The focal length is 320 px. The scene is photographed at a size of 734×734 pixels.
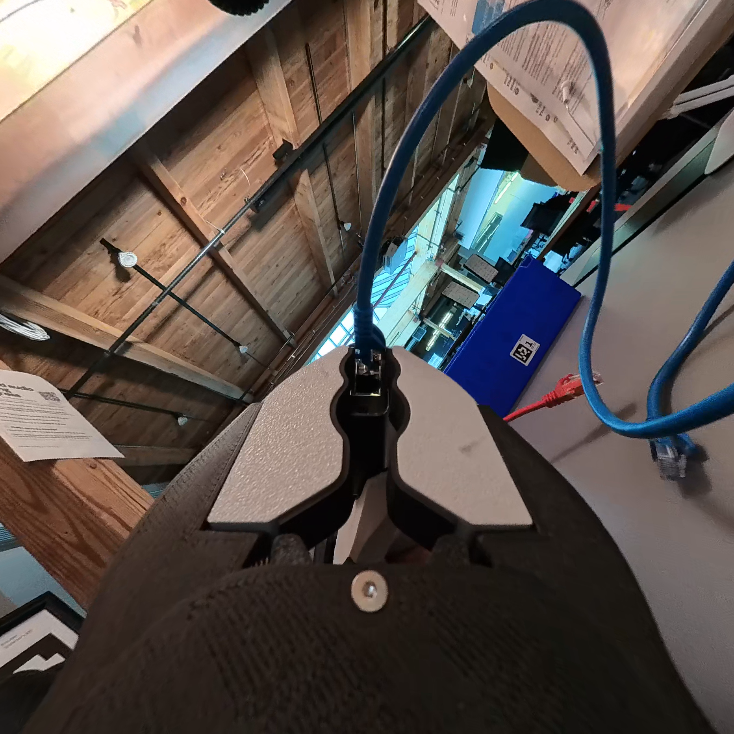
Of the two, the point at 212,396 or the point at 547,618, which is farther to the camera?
the point at 212,396

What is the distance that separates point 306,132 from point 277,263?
158.6 centimetres

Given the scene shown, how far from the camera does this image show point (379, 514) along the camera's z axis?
0.14 metres

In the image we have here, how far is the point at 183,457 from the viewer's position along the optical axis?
15.864 ft

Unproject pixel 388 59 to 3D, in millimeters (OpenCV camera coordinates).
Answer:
(217, -3145, 3297)

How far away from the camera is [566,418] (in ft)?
0.91

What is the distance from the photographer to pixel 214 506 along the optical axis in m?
0.07

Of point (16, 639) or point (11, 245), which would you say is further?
point (11, 245)

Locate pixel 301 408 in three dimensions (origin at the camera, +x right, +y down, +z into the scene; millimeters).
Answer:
(-19, 12, 93)

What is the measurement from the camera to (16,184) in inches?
50.16

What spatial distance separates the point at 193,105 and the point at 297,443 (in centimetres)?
334.2

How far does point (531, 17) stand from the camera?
9.2 centimetres

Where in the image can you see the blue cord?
[427,107]

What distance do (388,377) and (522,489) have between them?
65mm

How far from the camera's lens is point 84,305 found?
2.62m

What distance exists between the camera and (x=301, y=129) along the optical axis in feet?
11.28

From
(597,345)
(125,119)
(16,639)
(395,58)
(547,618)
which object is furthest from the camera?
(395,58)

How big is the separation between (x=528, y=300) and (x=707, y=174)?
0.705ft
